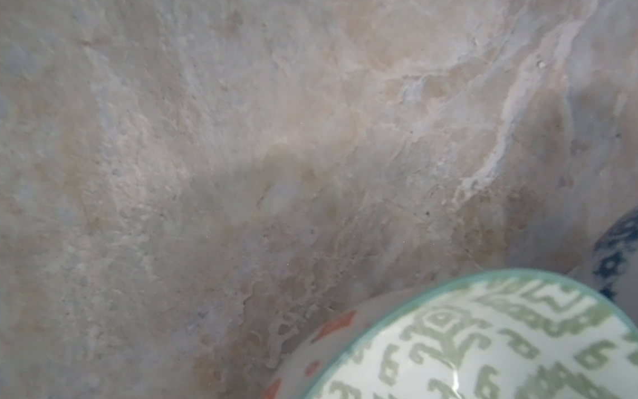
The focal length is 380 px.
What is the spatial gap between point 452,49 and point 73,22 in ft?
0.429

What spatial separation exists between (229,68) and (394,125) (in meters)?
0.062

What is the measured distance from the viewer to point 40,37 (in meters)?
0.096

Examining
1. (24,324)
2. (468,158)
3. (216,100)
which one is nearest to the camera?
(24,324)

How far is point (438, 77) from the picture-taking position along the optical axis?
0.521ft

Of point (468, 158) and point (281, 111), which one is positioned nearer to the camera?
point (281, 111)

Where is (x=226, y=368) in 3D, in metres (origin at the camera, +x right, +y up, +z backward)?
(-0.030, -0.051, -0.113)

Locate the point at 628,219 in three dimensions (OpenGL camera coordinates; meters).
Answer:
(0.099, -0.008, -0.152)

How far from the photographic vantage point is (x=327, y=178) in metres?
0.135

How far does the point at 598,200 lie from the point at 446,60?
94 millimetres

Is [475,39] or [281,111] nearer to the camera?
[281,111]

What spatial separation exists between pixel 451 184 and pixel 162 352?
12.0 centimetres

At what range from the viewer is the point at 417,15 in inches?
6.13

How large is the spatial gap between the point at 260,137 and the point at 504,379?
0.107 metres

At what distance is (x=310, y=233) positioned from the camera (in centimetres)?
13.0

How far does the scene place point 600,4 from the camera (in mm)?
199

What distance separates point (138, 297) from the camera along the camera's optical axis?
0.335 ft

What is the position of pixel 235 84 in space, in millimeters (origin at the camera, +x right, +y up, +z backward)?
(-27, 33, -122)

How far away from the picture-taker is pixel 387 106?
148 millimetres

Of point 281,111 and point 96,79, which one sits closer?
point 96,79

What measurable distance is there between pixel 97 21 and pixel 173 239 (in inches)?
2.45

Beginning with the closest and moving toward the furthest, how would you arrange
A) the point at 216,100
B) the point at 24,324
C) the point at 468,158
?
1. the point at 24,324
2. the point at 216,100
3. the point at 468,158

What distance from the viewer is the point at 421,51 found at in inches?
6.13
